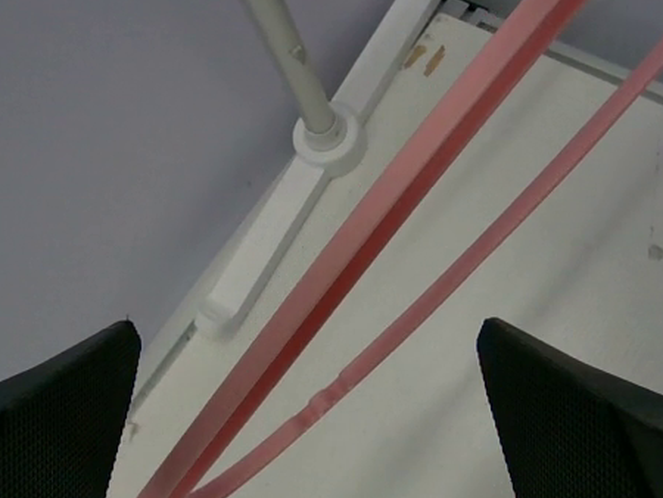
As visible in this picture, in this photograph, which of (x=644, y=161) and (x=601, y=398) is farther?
(x=644, y=161)

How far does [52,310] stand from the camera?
0.388 meters

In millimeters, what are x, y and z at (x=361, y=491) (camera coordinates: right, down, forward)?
(21, 173, 411)

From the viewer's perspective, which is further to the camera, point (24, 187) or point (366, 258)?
point (24, 187)

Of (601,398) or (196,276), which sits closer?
(601,398)

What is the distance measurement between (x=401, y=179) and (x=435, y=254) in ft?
1.105

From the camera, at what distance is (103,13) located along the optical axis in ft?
0.998

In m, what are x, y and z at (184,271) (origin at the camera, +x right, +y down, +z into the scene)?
(-0.123, 0.019, 0.482)

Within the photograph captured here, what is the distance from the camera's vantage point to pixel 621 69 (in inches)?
18.88

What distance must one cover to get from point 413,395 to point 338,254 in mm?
319

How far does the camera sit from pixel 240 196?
0.489 metres

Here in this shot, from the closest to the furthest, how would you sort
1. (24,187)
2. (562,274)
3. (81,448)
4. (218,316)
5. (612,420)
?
1. (612,420)
2. (81,448)
3. (24,187)
4. (562,274)
5. (218,316)

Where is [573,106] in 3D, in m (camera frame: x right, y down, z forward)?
(0.191, -0.112, 0.463)

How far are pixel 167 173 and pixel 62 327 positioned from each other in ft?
0.436

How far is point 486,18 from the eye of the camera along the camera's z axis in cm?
52.6

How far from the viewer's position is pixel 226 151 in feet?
1.450

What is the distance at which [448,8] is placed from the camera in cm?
53.6

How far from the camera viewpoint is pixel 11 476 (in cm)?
8.6

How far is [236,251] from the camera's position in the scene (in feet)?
1.619

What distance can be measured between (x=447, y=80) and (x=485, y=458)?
30.7cm

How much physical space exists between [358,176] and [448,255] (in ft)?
0.343

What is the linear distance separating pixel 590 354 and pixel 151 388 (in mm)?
343

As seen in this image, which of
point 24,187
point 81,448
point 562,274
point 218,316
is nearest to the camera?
point 81,448
